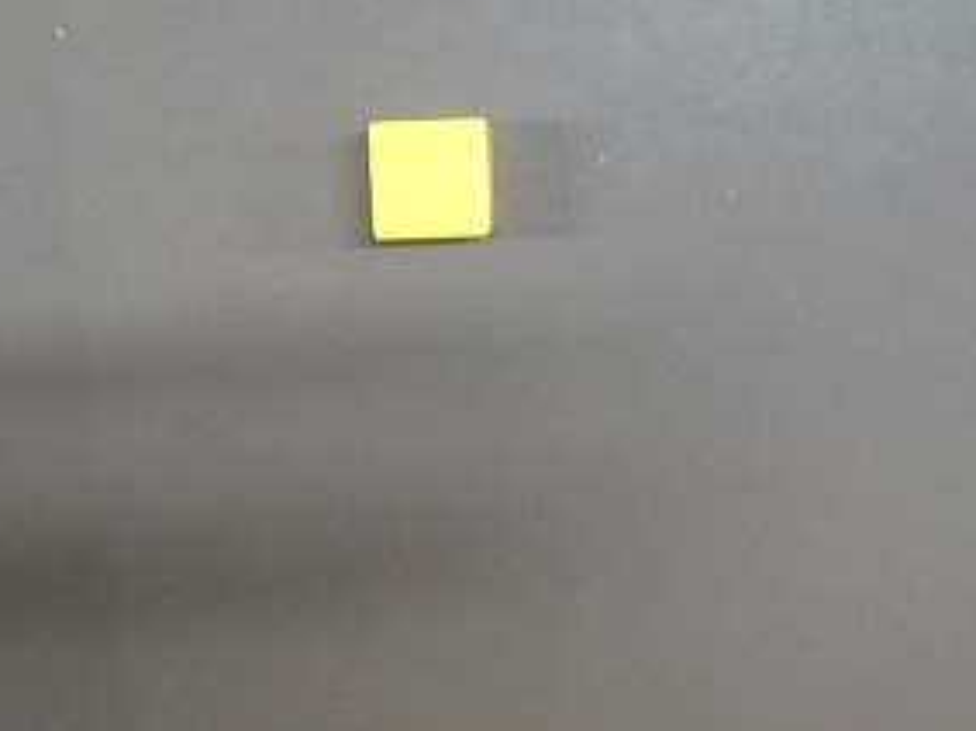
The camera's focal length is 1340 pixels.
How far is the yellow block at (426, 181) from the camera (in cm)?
58.7
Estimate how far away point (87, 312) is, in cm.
64.1
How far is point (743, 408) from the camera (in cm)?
62.1
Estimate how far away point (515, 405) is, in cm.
63.0
